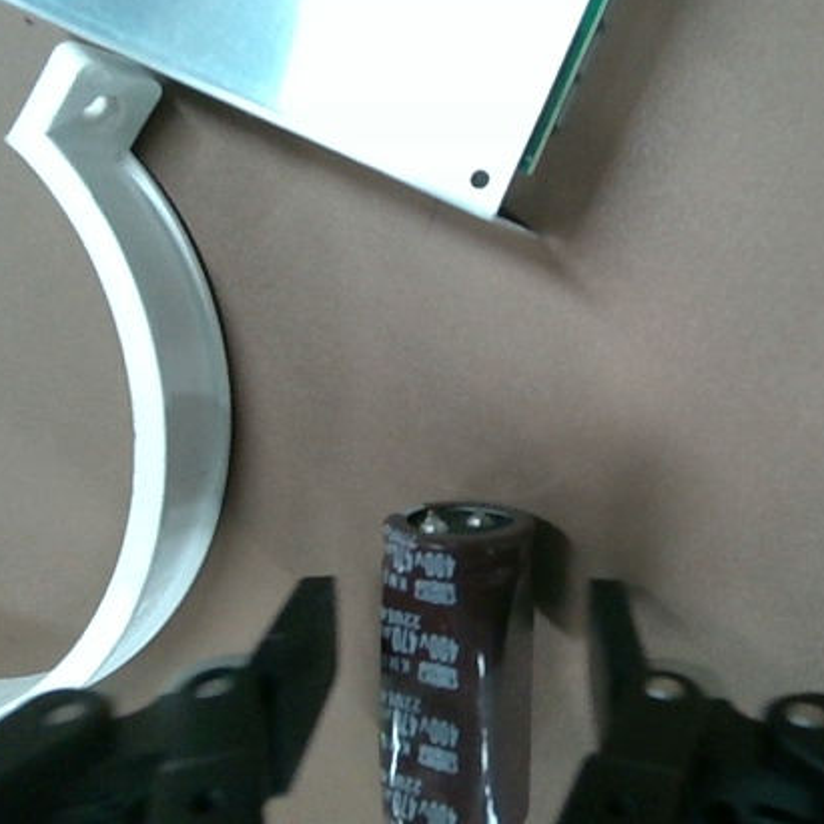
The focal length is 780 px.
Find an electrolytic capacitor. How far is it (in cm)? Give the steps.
Pixel: (454, 654)
Edges: (380, 659), (533, 667)
Apparent size = sqrt((533 - 380)^2 + (667 - 659)^2) = 153 px
Physical size: about 3.0 cm
Distance = focal length * physical size / apparent size = 780 * 3.0 / 153 = 15.3 cm
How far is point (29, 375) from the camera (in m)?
0.193
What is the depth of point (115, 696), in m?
0.193
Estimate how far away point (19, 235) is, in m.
0.190
